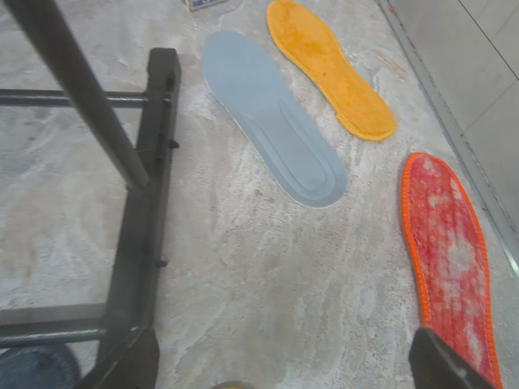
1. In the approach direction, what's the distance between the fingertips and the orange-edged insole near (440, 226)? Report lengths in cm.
16.3 centimetres
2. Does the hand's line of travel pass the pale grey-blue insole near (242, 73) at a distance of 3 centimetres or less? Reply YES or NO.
NO
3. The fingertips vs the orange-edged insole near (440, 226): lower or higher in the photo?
Lower
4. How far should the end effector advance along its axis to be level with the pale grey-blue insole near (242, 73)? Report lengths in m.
0.286 metres
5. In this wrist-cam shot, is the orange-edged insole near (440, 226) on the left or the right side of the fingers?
Right
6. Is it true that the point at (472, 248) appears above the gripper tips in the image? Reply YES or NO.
YES
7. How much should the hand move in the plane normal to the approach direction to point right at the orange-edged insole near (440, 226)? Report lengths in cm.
Right: 15.0 centimetres / down: 7.5 centimetres
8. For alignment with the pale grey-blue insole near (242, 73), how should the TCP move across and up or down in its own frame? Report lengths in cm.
Left: 4.7 centimetres / up: 3.5 centimetres
